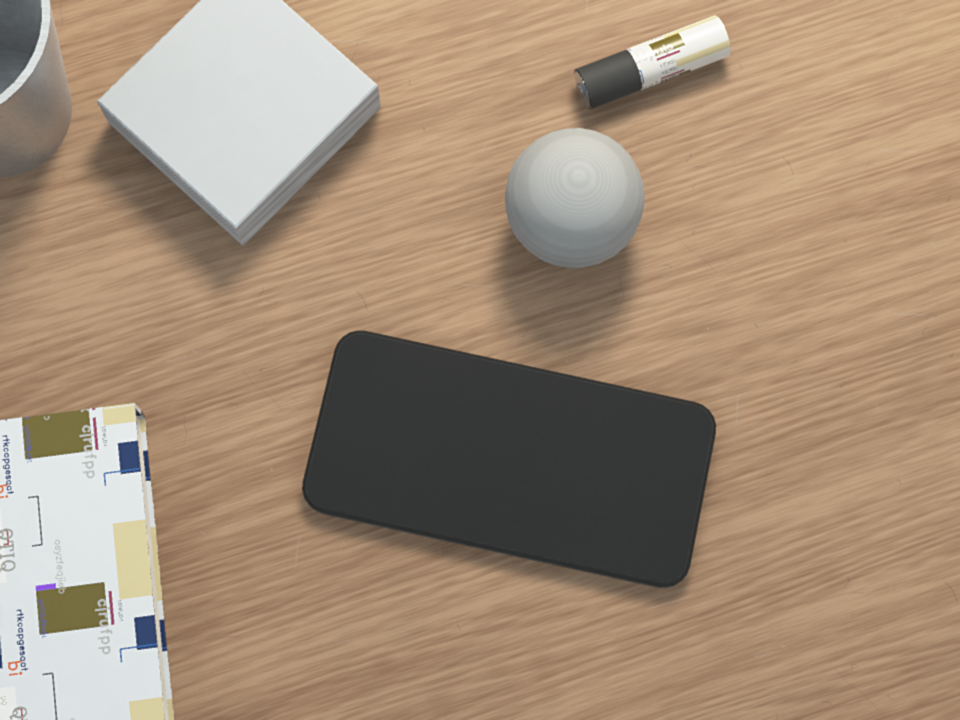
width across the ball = 0.055 m
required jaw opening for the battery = 0.018 m
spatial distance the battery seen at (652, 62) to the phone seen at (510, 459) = 0.178 m
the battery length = 0.067 m
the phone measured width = 0.077 m
